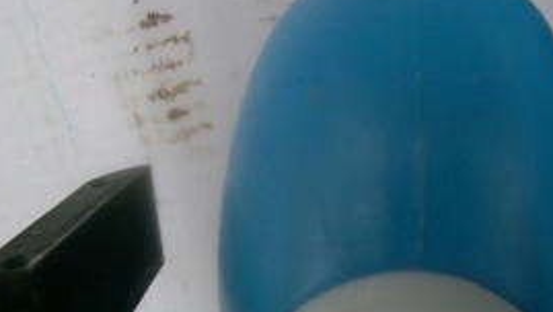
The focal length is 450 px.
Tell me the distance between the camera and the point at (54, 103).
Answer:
I'd estimate 24.1 cm.
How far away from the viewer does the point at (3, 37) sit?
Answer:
Approximately 23.7 cm.
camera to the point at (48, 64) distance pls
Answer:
Somewhere near 23.6 cm.
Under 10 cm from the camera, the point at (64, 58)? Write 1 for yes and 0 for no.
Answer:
0
